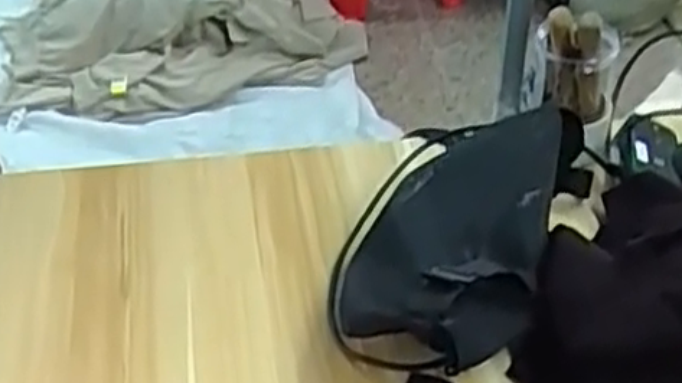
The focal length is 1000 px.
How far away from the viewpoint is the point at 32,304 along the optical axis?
82.0 centimetres

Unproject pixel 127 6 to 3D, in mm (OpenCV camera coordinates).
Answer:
(-584, -507, 2712)

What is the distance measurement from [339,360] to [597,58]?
36.8 centimetres

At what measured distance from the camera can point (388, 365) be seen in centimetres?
71.2

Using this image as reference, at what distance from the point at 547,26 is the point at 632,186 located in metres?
0.163

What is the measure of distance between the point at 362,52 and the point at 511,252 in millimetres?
1913

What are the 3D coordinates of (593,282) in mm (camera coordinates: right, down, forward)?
(182, 66, 730)

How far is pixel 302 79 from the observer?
2.471 m

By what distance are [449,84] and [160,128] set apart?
759 mm

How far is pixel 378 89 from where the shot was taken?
2.402m

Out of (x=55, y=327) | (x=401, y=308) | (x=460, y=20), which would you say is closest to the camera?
(x=401, y=308)

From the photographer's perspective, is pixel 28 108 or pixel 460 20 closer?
pixel 28 108

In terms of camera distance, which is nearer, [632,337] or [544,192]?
[632,337]

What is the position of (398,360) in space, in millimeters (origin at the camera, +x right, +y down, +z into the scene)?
(41, 119, 709)

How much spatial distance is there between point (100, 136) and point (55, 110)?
0.394ft

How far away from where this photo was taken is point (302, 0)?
8.449ft

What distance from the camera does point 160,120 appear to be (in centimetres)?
220.6

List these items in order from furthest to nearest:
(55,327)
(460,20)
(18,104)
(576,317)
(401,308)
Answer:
(460,20) > (18,104) > (55,327) > (576,317) > (401,308)

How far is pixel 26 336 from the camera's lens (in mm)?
809

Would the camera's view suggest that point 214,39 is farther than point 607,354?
Yes

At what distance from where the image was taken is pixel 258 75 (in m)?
2.427

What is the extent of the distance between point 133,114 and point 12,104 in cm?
26.2

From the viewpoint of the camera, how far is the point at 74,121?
2.170 meters
